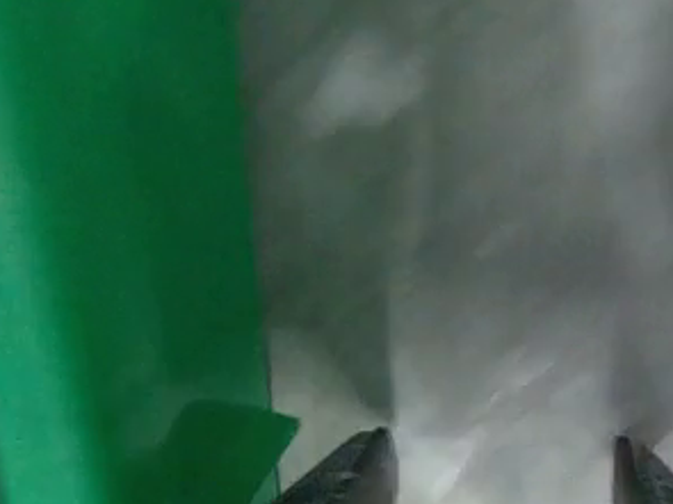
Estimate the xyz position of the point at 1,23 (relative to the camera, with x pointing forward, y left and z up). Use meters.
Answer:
(0.100, 0.030, 0.021)

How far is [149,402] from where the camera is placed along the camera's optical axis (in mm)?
133

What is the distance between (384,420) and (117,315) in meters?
0.053

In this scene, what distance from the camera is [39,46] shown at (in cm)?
10.5

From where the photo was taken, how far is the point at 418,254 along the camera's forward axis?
0.469 ft

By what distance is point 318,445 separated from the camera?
0.555 ft

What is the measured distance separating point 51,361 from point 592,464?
0.081 m

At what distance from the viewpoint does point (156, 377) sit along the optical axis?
134 millimetres

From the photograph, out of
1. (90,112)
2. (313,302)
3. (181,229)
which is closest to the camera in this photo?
(90,112)

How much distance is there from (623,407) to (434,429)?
0.032m

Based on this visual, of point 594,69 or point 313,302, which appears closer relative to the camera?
point 594,69

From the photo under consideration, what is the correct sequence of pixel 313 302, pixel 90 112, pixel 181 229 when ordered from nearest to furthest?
pixel 90 112 → pixel 181 229 → pixel 313 302

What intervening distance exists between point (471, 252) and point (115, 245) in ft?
0.156

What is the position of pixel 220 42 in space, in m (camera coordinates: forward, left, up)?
(0.133, 0.014, 0.026)

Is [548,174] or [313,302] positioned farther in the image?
[313,302]

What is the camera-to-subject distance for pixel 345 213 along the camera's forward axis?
0.472ft

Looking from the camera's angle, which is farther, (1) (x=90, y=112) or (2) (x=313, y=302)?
(2) (x=313, y=302)

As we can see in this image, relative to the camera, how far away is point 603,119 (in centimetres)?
12.3

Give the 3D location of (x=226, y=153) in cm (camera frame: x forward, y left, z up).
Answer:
(14.0, 1.4, 1.3)

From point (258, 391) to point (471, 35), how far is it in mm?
67

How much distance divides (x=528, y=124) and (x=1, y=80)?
0.061 meters

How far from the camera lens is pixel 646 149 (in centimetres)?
12.3

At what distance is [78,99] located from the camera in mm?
111
